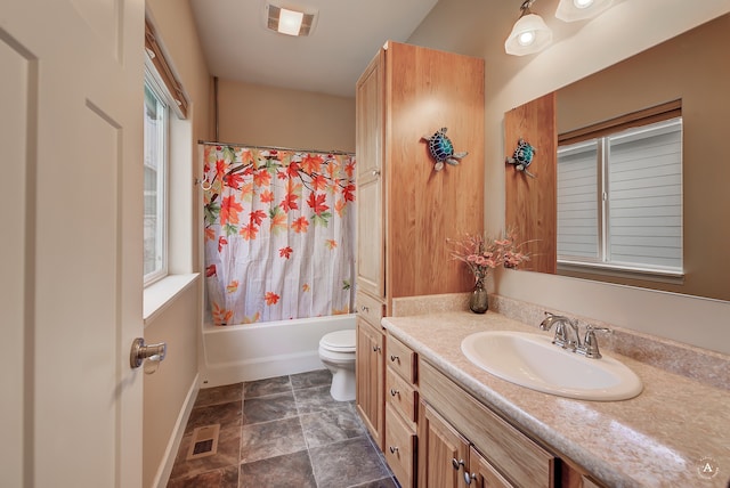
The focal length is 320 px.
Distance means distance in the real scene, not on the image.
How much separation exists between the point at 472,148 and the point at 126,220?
5.01 feet

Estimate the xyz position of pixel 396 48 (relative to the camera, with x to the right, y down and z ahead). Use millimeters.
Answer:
(150, -935, 1506)

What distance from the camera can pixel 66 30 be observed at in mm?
479

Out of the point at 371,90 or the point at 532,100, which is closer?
the point at 532,100

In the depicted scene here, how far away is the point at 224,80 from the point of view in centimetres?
301

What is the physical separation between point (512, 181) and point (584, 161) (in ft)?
1.08

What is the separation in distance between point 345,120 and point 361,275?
2173 mm

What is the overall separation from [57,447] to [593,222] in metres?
1.53

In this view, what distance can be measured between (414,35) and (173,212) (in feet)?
6.92

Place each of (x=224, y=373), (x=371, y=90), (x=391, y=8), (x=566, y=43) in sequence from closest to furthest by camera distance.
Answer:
(x=566, y=43) → (x=371, y=90) → (x=391, y=8) → (x=224, y=373)

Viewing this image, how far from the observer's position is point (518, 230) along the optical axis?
149 cm

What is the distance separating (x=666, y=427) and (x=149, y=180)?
2.30 meters

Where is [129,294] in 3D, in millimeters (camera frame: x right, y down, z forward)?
(-540, 116, 722)

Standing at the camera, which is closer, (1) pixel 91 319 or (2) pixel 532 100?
(1) pixel 91 319

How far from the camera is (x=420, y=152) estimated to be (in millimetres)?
1562

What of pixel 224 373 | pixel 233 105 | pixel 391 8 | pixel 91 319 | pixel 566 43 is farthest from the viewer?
pixel 233 105

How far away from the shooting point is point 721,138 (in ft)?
2.81

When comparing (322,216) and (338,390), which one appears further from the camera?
(322,216)

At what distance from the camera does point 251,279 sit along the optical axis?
2.60m

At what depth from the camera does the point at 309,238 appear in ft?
9.02

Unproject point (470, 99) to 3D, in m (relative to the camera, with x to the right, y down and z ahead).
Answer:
(0.55, -0.76, 1.65)

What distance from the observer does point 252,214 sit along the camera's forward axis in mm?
2561

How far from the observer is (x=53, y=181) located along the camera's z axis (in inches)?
18.2
